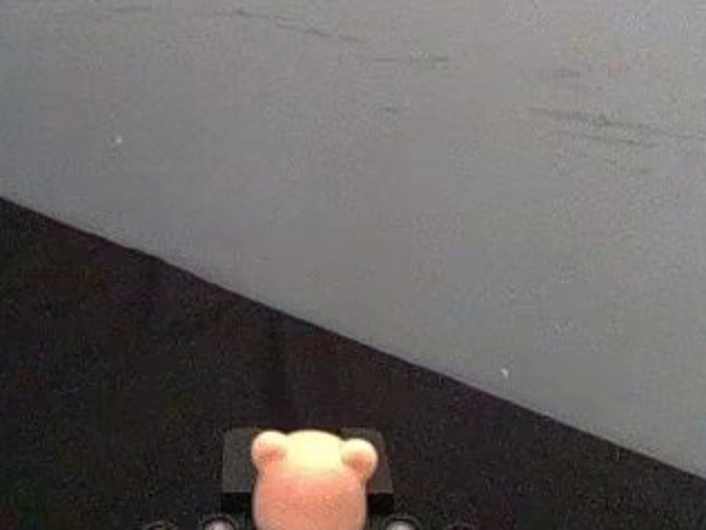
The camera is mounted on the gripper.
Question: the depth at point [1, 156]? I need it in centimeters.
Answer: ~66.3 cm

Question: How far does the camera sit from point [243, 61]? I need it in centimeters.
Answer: ~51.3 cm

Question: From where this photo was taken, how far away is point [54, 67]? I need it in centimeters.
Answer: ~59.8 cm

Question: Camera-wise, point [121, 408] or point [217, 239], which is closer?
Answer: Point [121, 408]

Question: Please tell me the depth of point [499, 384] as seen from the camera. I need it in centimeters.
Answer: ~50.0 cm

